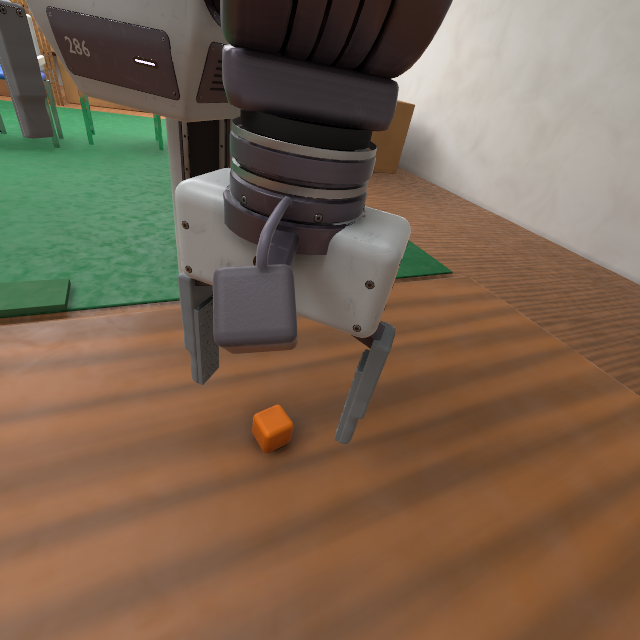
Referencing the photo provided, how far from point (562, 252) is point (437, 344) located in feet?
11.864

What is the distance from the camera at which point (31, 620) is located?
17.7cm

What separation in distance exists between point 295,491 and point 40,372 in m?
0.248

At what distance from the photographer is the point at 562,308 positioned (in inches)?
89.40

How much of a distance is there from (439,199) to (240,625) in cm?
446.7

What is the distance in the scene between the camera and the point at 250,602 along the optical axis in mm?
198

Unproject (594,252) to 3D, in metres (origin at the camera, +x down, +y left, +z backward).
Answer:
(-0.630, -2.562, -3.154)

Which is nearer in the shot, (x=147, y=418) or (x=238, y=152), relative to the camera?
(x=238, y=152)

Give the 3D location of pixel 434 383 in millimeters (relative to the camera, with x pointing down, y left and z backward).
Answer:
(71, -127, -376)

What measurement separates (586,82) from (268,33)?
430.9cm

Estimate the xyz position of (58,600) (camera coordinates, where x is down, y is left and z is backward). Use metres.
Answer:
(0.154, 0.143, -0.185)

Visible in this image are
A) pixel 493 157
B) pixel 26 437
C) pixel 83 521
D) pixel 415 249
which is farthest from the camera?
pixel 493 157

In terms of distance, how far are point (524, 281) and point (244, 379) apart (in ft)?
8.984

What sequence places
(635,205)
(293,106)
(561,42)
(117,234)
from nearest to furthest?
(293,106)
(117,234)
(635,205)
(561,42)

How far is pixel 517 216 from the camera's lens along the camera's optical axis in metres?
3.752

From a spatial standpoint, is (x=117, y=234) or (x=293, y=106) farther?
(x=117, y=234)

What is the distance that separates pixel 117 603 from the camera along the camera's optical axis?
0.188 metres

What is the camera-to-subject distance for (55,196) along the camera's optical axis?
2.276m

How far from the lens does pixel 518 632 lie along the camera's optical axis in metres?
0.209

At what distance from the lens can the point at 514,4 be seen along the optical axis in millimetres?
3490

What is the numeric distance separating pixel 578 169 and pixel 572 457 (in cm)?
391.7

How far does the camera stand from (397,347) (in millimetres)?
416

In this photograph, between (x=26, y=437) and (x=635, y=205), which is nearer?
(x=26, y=437)
